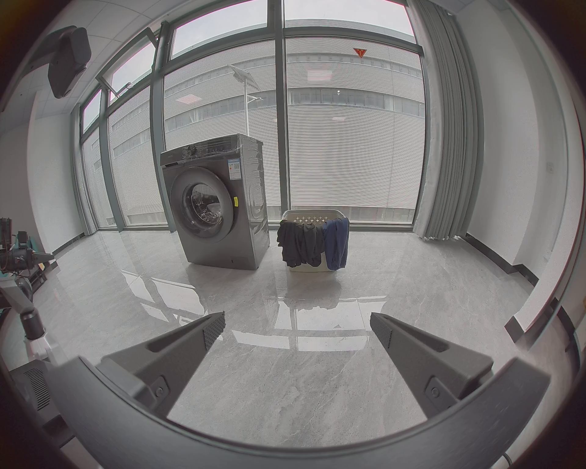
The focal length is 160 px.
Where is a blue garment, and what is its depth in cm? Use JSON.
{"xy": [336, 230], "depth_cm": 83.6}
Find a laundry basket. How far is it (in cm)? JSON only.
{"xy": [318, 217], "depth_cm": 110.0}
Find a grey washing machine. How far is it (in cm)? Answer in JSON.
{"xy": [214, 179], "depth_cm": 75.8}
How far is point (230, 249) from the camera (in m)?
0.979
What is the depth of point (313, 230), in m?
0.841
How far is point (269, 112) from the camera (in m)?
1.233
